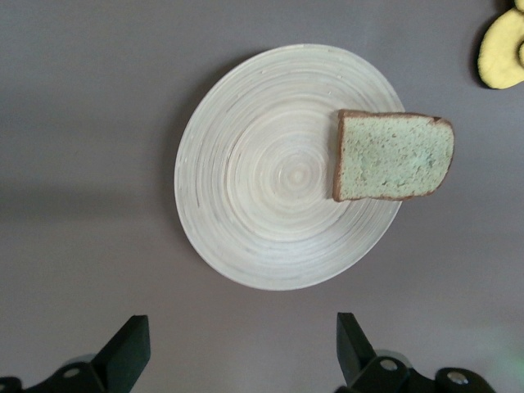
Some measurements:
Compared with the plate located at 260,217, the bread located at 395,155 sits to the right in the photo.
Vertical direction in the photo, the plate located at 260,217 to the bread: up.
